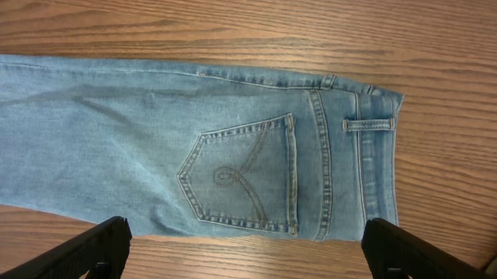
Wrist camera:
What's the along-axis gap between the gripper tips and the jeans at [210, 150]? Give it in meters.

Roughly 0.220 meters

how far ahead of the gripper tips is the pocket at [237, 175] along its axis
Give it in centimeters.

Roughly 20.8 centimeters

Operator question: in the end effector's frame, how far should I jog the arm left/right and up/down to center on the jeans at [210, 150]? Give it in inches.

1.9 inches left, then 3.1 inches down

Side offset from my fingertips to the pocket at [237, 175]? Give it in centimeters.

1.3 centimeters left

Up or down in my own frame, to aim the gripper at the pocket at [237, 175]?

Down

